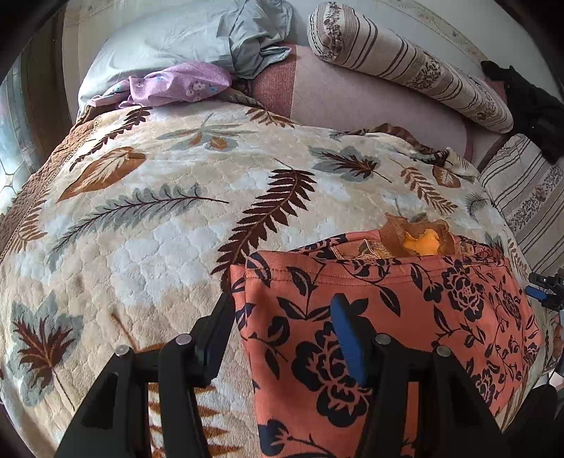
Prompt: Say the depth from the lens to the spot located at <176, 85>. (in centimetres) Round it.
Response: 31cm.

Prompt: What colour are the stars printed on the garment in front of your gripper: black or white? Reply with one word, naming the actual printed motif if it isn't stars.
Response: Flowers

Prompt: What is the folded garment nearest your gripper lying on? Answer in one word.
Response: Blanket

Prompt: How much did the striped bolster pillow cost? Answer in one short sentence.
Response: I can't tell its price from the photo.

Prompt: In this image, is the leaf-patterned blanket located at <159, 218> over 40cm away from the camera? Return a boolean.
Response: False

